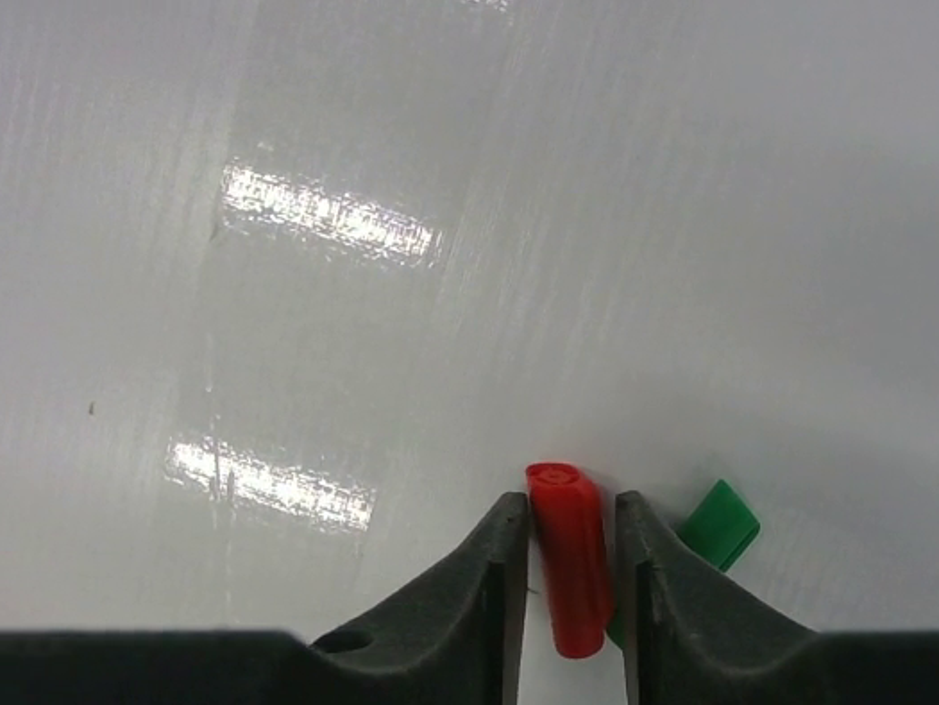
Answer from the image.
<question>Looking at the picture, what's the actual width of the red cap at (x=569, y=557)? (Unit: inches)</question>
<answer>about 0.5 in</answer>
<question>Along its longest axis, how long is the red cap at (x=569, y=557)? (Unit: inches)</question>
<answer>about 1.7 in</answer>
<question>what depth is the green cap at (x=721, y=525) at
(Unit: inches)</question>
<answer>about 5.6 in</answer>
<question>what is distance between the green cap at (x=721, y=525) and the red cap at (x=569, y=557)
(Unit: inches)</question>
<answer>about 1.2 in</answer>
